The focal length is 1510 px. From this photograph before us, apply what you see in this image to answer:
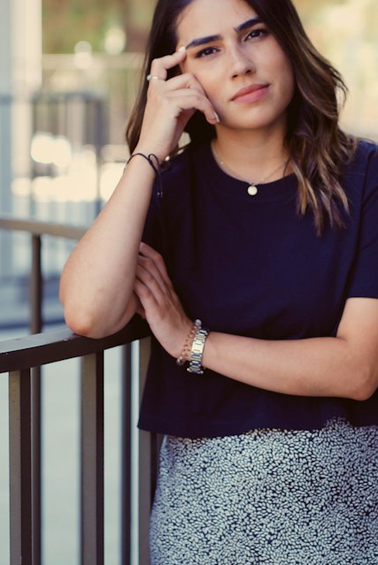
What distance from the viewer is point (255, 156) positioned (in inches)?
92.9

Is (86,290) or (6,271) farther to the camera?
(6,271)

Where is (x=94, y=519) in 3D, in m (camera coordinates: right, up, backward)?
(-0.14, -0.36, -2.29)

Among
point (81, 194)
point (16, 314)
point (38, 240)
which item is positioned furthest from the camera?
point (81, 194)

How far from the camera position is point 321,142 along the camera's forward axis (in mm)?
2296

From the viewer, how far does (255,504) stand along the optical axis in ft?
7.38

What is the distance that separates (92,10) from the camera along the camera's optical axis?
2464cm

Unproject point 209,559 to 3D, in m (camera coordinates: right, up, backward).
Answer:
(0.03, -0.42, -2.28)

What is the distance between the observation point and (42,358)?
2110 millimetres

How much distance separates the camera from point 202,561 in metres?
2.28

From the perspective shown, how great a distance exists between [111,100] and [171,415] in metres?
17.7

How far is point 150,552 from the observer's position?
2500mm

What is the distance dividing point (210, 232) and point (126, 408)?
0.99 meters

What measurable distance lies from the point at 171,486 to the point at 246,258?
37 centimetres

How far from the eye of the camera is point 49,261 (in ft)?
35.8

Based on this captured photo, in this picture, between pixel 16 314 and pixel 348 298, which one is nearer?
pixel 348 298

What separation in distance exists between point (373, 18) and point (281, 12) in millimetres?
30264

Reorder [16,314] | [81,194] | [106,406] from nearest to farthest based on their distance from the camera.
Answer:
[106,406], [16,314], [81,194]

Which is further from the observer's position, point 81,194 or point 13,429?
point 81,194

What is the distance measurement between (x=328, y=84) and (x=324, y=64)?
1.5 inches

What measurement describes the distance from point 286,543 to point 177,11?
0.83 meters

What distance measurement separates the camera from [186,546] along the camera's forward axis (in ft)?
7.56

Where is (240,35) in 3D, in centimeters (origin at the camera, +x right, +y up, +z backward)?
(8, 38, -231)
